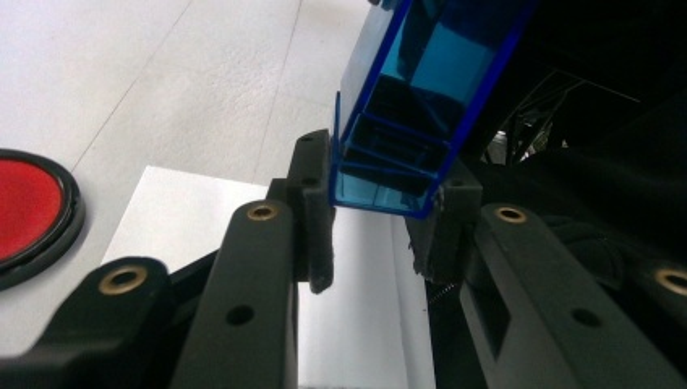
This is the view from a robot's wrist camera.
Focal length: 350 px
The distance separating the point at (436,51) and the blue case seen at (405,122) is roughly 0.018 meters.
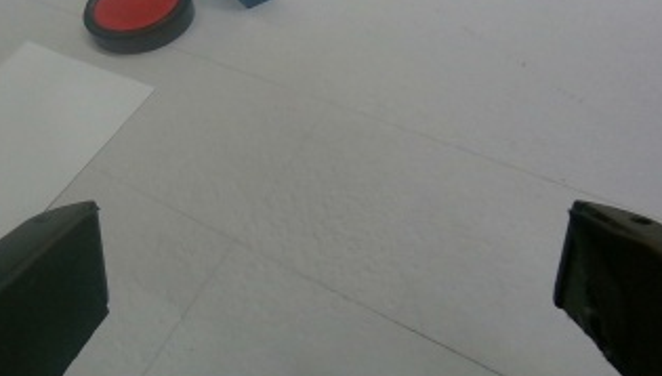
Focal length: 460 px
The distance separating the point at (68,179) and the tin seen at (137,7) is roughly 0.122 meters.
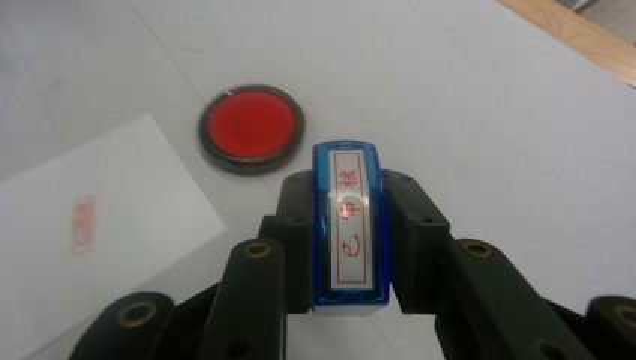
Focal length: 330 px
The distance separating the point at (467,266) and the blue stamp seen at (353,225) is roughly 0.029 meters.
